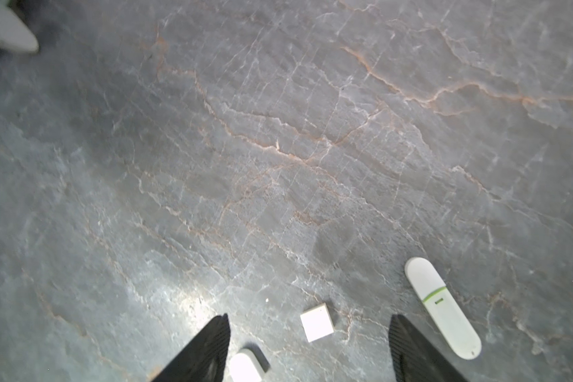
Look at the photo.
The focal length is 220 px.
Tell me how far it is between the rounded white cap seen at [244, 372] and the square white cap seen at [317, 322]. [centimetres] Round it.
6 cm.
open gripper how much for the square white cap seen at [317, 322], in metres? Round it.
0.02 m.
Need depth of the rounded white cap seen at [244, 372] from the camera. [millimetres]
145 mm.
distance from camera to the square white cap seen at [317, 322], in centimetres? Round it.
14 cm.
